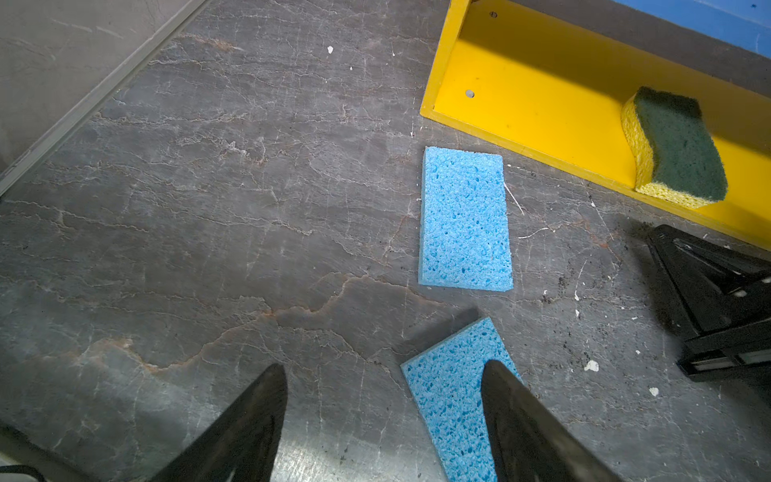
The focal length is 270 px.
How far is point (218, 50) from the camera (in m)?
0.287
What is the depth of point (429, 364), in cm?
19.2
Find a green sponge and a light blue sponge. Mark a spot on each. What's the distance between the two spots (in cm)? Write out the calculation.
Green sponge: pixel (681, 174), depth ≈ 24.9 cm
Light blue sponge: pixel (464, 221), depth ≈ 23.5 cm
Gap across the image ≈ 21.0 cm
Depth gap = 24.9 - 23.5 = 1.4 cm
Straight-line distance = √(gap across the image² + depth gap²) = √(21.0² + 1.4²) = 21.0 cm
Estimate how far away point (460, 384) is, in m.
0.190
